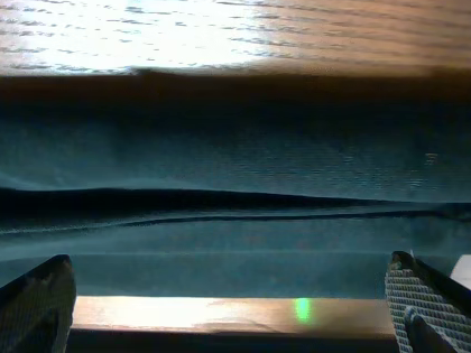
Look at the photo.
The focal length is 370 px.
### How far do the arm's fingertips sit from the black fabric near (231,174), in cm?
3.4

